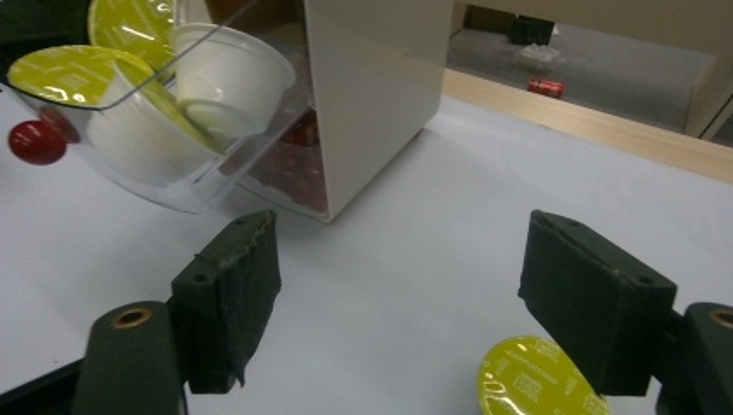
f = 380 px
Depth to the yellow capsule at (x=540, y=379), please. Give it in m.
0.161
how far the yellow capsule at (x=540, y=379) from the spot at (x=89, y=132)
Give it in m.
0.207
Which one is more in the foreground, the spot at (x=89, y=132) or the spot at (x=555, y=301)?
spot at (x=555, y=301)
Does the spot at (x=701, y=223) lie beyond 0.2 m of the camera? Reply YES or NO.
YES
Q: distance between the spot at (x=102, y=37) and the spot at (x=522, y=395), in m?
0.259
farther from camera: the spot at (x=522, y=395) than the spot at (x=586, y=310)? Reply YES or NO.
YES
